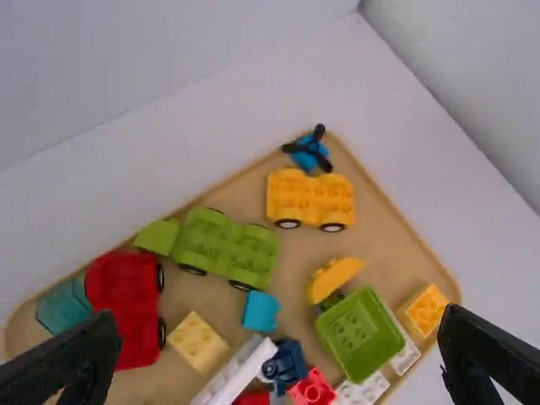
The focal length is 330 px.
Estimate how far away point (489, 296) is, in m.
0.386
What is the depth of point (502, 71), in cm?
40.4
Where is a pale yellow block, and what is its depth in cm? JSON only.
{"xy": [198, 341], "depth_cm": 28.4}
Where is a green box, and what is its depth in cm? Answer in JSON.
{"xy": [360, 335], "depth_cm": 31.2}
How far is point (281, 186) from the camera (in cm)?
34.7
